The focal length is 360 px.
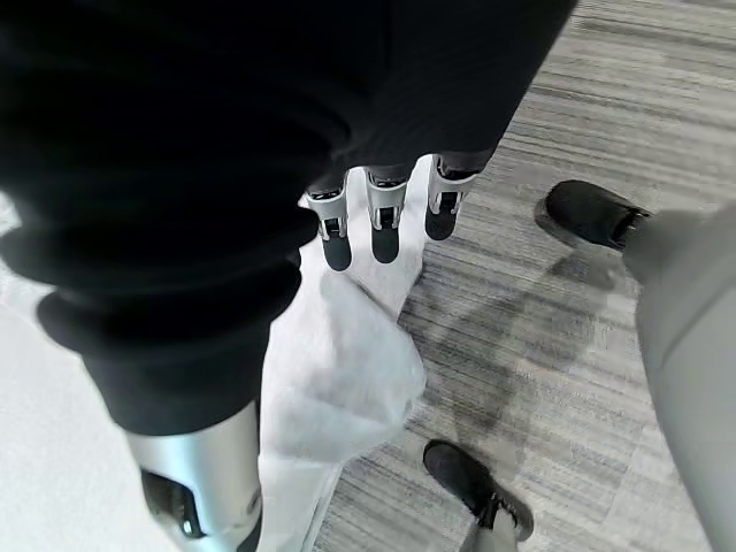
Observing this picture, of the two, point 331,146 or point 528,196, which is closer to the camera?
point 331,146

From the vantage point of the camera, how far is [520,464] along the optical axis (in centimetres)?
61.4

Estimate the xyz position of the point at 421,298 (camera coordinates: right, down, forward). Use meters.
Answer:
(0.130, 0.009, 0.665)

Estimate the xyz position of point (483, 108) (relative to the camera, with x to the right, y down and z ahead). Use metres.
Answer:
(0.030, -0.042, 0.083)

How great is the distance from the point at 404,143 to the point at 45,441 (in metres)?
0.44

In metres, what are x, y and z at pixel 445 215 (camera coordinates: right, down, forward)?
(0.048, -0.040, 0.185)

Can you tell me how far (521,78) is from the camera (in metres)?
0.08

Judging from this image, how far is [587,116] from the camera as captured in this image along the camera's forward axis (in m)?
0.61

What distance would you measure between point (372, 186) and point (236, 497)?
0.13 meters

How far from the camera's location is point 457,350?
2.135 feet

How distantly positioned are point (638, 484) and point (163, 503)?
732 millimetres

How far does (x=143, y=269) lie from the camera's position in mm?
46

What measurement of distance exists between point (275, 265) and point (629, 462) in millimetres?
722

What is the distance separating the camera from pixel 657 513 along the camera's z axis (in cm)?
55.2

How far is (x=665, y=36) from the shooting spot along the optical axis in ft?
1.92

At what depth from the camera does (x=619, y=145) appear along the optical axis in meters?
0.60

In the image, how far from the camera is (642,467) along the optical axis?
55.7 cm

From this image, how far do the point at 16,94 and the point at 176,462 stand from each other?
0.182 feet

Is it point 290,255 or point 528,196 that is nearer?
point 290,255

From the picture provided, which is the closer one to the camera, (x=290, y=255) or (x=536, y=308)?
(x=290, y=255)

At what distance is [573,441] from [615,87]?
585 mm
